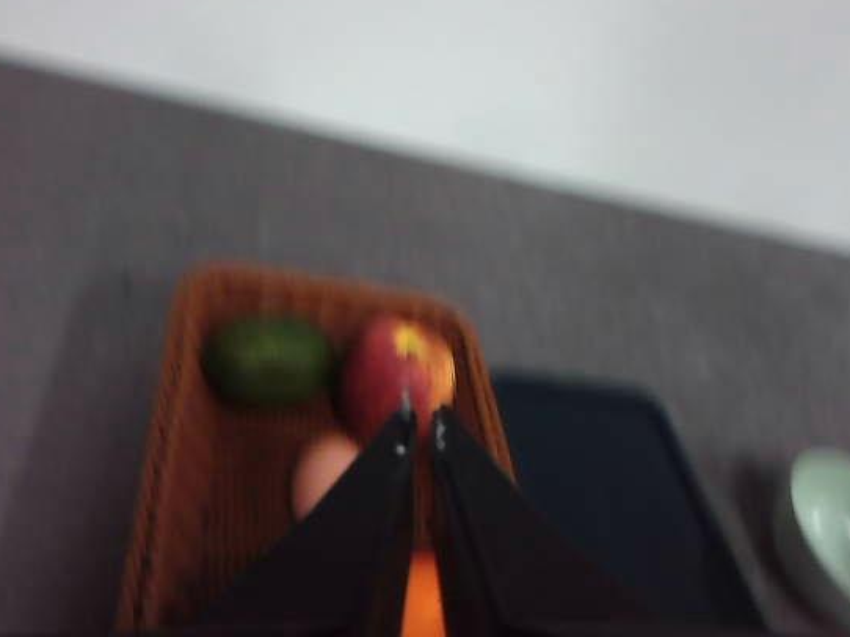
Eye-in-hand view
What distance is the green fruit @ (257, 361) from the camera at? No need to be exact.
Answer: 16 in, roughly.
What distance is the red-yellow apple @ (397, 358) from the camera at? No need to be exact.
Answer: 17 in, roughly.
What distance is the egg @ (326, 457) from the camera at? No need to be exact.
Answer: 16 in, roughly.
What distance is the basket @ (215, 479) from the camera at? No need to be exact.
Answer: 16 in, roughly.
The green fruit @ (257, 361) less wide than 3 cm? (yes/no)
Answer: No.
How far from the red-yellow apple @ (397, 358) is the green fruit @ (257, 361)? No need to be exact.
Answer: It comes to 3 in.
